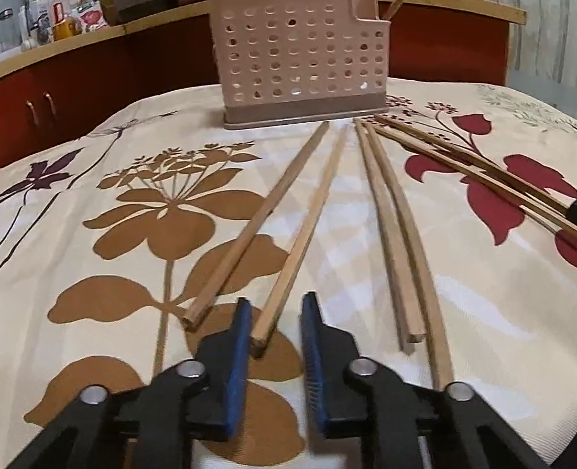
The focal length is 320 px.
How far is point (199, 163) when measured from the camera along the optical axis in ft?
0.834

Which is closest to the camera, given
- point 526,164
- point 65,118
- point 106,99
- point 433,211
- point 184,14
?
point 433,211

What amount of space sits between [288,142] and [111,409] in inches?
9.83

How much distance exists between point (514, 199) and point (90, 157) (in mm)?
398

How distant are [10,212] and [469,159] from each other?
16.54 inches

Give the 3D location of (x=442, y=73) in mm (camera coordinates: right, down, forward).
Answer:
(383, -390, 651)

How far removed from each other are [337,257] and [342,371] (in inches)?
3.13

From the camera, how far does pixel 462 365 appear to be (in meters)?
0.104

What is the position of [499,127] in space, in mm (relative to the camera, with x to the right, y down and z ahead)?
(247, -122, 300)

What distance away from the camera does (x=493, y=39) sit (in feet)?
1.794

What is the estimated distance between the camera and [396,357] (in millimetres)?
112

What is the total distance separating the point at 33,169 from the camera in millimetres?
307

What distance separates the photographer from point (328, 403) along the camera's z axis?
71mm

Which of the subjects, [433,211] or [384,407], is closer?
[384,407]

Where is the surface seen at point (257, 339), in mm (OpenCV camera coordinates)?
(-11, 40, 117)

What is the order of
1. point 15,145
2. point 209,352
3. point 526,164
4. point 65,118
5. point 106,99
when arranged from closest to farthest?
point 209,352, point 526,164, point 15,145, point 65,118, point 106,99

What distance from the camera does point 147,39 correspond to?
78.4 centimetres

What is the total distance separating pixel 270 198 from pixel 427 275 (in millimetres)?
106

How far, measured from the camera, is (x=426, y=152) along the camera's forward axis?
0.242 metres

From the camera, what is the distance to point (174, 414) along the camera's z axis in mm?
62

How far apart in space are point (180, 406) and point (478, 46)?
2.815 ft

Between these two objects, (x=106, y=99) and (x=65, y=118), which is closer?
(x=65, y=118)

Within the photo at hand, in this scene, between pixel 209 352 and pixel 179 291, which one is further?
pixel 179 291
